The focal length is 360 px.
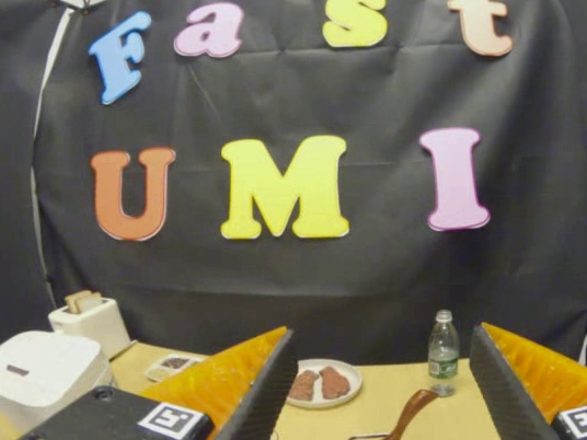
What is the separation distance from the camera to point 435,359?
608 millimetres

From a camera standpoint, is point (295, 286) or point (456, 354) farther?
point (295, 286)

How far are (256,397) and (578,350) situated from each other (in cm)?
120.5

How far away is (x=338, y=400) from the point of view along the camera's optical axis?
2.079ft

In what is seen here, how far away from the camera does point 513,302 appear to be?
0.850 meters

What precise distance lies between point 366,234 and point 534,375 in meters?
0.843

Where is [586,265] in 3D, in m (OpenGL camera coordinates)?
(0.845, -0.177, -0.769)

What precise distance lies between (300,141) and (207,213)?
1.143 ft

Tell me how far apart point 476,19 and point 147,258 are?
131.4cm

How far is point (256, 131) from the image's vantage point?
0.963 meters

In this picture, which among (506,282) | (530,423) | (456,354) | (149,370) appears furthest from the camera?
(506,282)

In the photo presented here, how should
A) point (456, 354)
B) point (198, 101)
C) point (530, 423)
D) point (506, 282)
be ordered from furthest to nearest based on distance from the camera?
1. point (198, 101)
2. point (506, 282)
3. point (456, 354)
4. point (530, 423)

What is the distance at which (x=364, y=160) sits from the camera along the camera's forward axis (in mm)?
923

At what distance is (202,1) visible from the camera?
3.104 feet

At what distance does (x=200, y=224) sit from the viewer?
99.2cm

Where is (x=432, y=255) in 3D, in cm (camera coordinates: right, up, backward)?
(36.2, -11.2, -88.1)

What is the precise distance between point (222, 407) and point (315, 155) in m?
0.891

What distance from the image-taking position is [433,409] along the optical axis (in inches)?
22.16

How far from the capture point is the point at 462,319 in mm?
886

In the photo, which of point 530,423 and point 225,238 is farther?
point 225,238

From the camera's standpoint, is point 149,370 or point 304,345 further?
point 304,345

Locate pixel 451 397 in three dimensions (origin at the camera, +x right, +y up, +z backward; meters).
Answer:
(0.296, -0.428, -0.590)

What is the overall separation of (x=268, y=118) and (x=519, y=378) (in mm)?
958
